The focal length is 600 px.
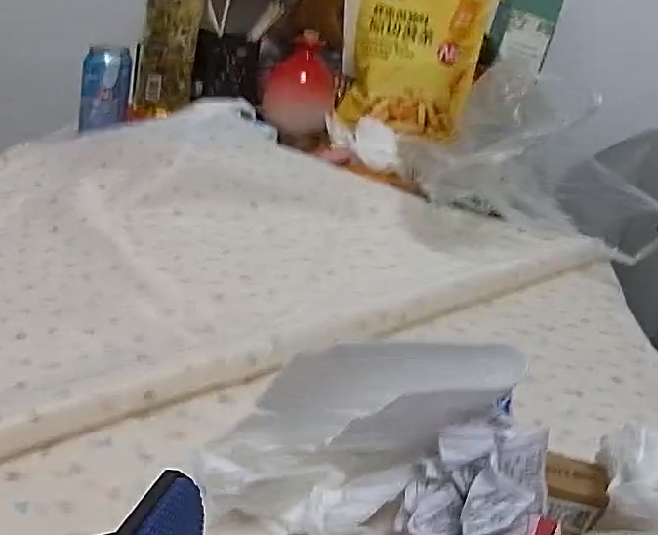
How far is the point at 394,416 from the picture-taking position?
21.7cm

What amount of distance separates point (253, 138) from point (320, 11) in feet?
1.517

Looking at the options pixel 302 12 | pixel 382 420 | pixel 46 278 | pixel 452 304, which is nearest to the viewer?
pixel 382 420

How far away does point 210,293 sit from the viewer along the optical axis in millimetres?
418

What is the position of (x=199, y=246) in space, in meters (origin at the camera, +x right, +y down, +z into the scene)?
(-0.105, -0.018, 0.480)

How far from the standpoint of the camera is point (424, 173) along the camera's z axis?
0.528 metres

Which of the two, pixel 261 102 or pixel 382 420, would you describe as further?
pixel 261 102

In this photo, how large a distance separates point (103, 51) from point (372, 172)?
1.235 feet

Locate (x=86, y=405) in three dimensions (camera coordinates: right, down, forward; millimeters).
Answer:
(-122, 65, 275)

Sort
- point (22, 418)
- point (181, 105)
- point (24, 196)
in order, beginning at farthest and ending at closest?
point (181, 105), point (24, 196), point (22, 418)

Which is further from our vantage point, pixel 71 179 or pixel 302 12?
pixel 302 12

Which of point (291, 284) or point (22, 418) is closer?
point (22, 418)

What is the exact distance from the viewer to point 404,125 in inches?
32.81

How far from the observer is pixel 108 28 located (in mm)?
1036

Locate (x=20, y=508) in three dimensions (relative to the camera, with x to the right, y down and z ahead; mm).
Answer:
(-143, 102, 228)

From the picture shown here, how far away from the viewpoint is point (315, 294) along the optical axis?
43.9 centimetres

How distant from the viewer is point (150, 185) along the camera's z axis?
528 mm

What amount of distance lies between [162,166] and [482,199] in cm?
29.0

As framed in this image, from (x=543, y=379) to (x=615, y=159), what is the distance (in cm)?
60.0

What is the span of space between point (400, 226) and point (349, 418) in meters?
0.389

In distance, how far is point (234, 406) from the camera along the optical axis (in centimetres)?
31.6

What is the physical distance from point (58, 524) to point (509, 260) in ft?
1.404

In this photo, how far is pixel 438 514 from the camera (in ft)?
0.737
